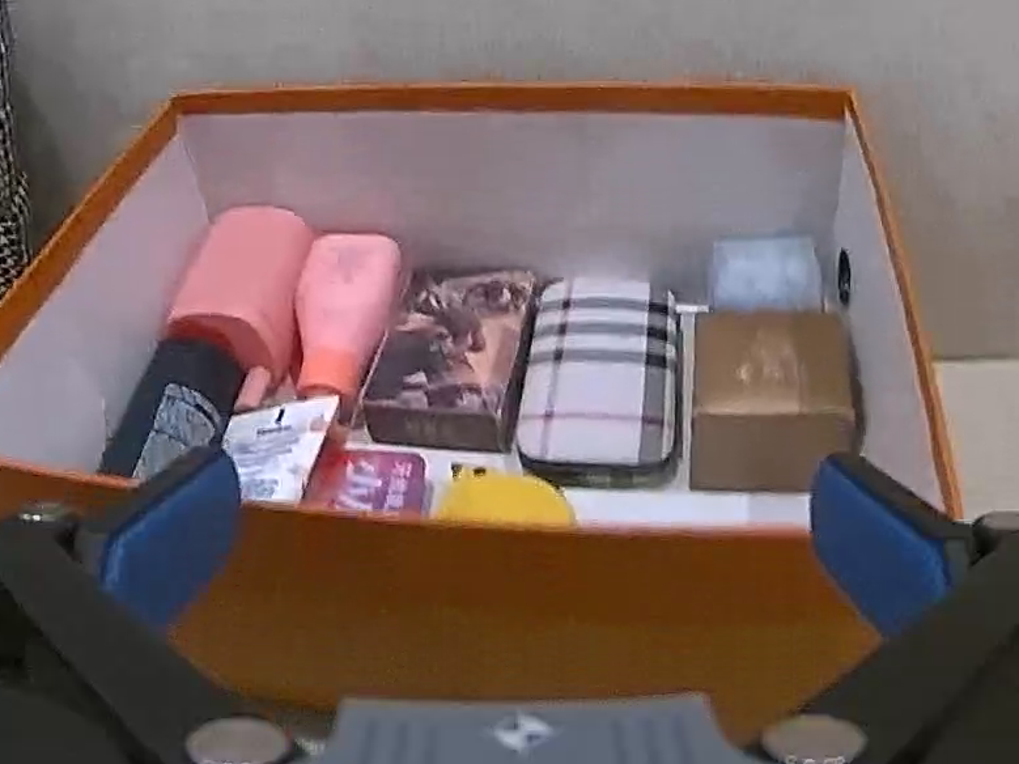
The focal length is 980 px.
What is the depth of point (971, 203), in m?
0.379
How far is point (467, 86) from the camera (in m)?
0.380
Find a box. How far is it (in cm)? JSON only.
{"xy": [775, 407], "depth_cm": 33.1}
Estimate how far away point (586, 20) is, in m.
0.370
